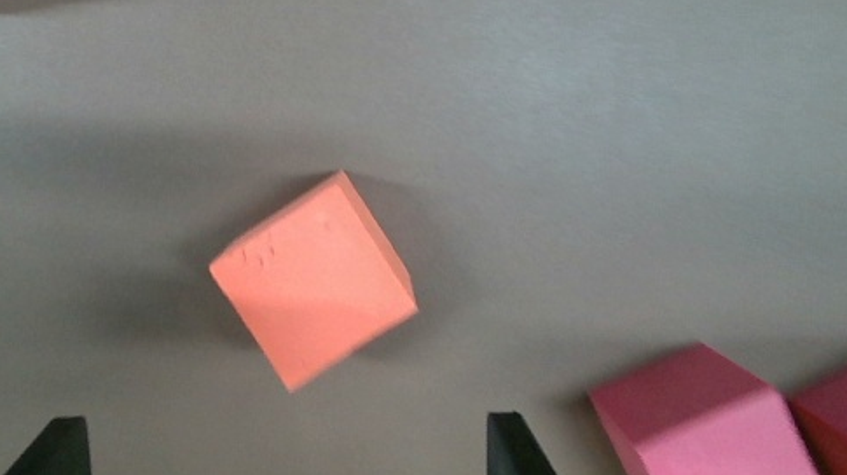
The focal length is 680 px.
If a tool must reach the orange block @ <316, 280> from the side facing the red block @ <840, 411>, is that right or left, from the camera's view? right
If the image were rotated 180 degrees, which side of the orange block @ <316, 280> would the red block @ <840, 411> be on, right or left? left
